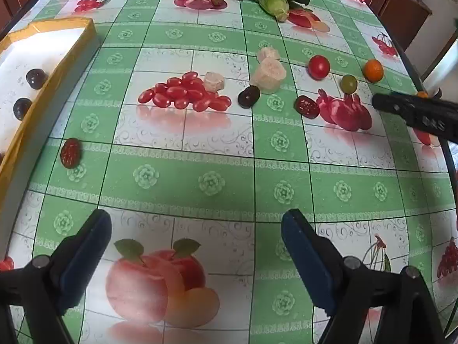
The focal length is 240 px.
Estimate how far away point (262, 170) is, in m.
0.21
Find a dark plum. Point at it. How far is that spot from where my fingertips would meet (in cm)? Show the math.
Where the fingertips would meet: pixel (194, 208), depth ≈ 13.1 cm
Dark plum: pixel (249, 96), depth ≈ 23.5 cm
Ahead = object depth - fingertip depth = 23.5 - 13.1 = 10.4 cm
Right of the fingertips ≈ 5.4 cm
Down from the fingertips ≈ -8.4 cm
Straight-line distance = √(ahead² + right² + down²) = √(10.4² + 5.4² + (-8.4)²) = 14.4 cm
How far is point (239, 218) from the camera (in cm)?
19.3
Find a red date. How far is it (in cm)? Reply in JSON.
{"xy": [70, 152], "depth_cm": 20.1}
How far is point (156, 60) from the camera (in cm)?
27.5
